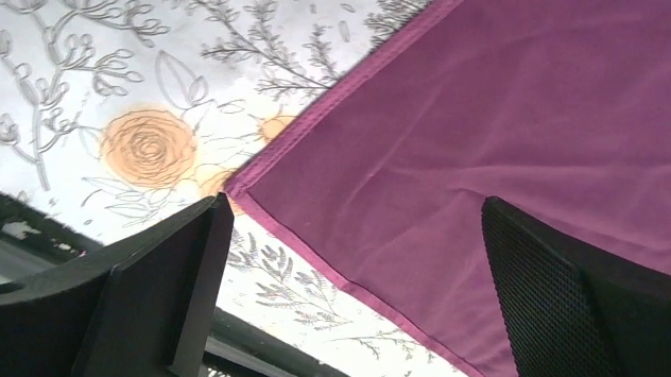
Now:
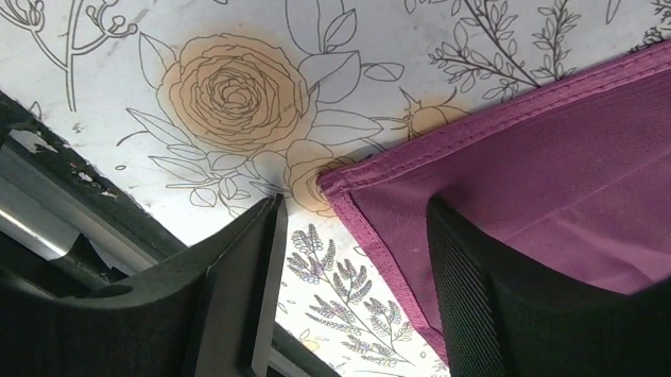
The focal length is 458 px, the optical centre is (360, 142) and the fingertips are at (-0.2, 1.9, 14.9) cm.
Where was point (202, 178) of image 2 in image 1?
[145, 213]
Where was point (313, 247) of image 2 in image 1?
[239, 243]
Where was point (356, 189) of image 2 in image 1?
[250, 187]
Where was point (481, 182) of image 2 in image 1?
[326, 157]
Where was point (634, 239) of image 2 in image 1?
[445, 165]
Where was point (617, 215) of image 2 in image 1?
[425, 153]
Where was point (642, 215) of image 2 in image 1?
[440, 147]
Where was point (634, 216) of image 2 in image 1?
[436, 150]
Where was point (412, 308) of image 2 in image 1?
[329, 271]
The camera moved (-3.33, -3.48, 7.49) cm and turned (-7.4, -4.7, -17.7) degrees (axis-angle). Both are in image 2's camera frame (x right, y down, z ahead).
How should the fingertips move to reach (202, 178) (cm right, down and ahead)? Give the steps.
Match in image 1: (145, 213)
Lens distortion: small
Without the rotation = (145, 213) rotated by (7.4, 4.7, 17.7) degrees = (187, 92)
Disparity in y = 92 - 178 = -86 px
Pixels from centre = 92 - 142 = -50 px
Depth = (focal length × move down - pixels from centre × move ahead) / disparity = (458 × (-3.48) - (-50) × 7.49) / (-86) = (-1593.84 - (-374.5)) / (-86) = -1219.34 / (-86) = 14.2 cm
Right of the camera = (x - centre x) × depth / focal length = (202 - 360) × 14.2 / 458 = -4.9 cm
Down from the camera = (y - centre y) × depth / focal length = (178 - 142) × 14.2 / 458 = 1.1 cm
Offset = (right, down, depth) - fingertips = (-4.9, 1.1, 14.2) - (-0.2, 1.9, 14.9) = (-4.7, -0.8, -0.7) cm
Between the fingers? maybe
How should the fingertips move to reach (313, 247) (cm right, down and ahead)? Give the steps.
Match in image 1: (239, 243)
Lens distortion: small
Without the rotation = (239, 243) rotated by (7.4, 4.7, 17.7) degrees = (264, 148)
Disparity in y = 148 - 247 = -99 px
Pixels from centre = 148 - 142 = 6 px
Depth = (focal length × move down - pixels from centre × move ahead) / disparity = (458 × (-3.48) - 6 × 7.49) / (-99) = (-1593.84 - 44.94) / (-99) = -1638.78 / (-99) = 16.6 cm
Right of the camera = (x - centre x) × depth / focal length = (313 - 360) × 16.6 / 458 = -1.7 cm
Down from the camera = (y - centre y) × depth / focal length = (247 - 142) × 16.6 / 458 = 3.8 cm
Offset = (right, down, depth) - fingertips = (-1.7, 3.8, 16.6) - (-0.2, 1.9, 14.9) = (-1.5, 1.9, 1.7) cm
Between the fingers? no
